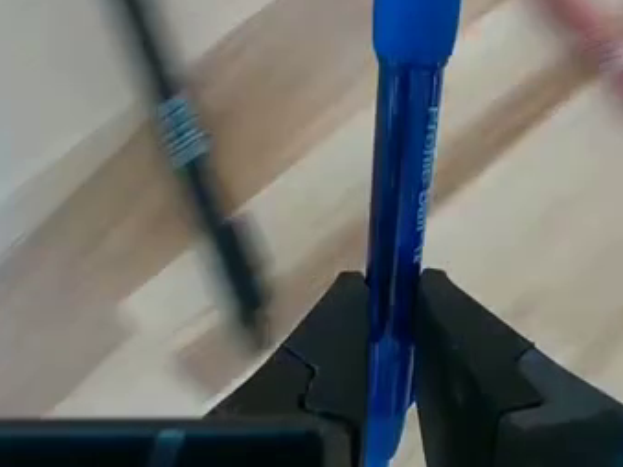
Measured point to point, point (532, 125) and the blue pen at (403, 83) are 14.3 cm apart.
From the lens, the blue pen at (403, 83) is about 8.1 cm away.
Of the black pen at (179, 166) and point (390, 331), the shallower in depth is point (390, 331).
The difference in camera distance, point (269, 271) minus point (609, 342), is -4.3 cm.
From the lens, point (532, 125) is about 20.6 cm away.
